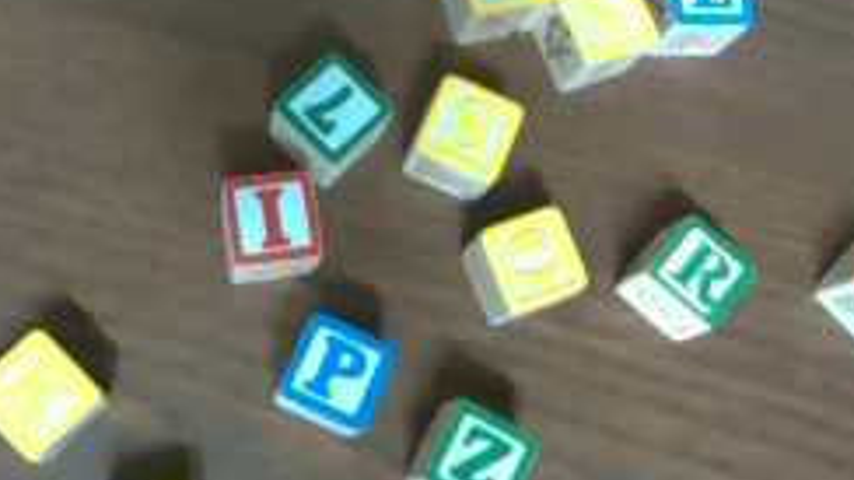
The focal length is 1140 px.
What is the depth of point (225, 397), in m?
0.390
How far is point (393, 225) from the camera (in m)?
0.409
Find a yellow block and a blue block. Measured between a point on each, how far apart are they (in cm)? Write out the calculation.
Yellow block: pixel (33, 394), depth ≈ 35.2 cm
Blue block: pixel (344, 362), depth ≈ 36.6 cm
Offset in the image plane ≈ 9.7 cm
Depth offset = 36.6 − 35.2 = 1.4 cm
Straight-line distance = √(offset in the image plane² + depth offset²) = √(9.7² + 1.4²) = 9.8 cm
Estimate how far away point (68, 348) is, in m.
0.387
